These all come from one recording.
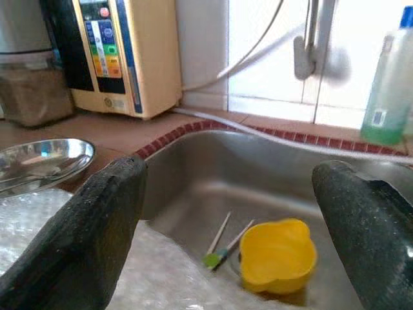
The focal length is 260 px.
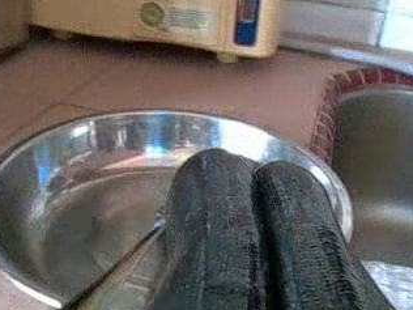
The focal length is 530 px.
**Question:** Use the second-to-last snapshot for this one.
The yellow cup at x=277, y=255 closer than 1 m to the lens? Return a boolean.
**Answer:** True

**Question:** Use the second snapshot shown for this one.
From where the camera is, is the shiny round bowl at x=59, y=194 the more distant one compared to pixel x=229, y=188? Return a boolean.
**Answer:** True

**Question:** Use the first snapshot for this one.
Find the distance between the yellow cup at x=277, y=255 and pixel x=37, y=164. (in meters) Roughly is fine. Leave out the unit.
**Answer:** 0.40

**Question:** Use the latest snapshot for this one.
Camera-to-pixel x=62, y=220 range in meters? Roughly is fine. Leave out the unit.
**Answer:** 0.25

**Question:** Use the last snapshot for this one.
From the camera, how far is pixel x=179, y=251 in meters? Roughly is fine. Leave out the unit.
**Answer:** 0.07

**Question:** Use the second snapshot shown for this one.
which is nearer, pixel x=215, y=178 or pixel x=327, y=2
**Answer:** pixel x=215, y=178

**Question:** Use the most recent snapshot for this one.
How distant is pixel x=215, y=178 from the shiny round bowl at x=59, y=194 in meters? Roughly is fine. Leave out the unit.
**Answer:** 0.19

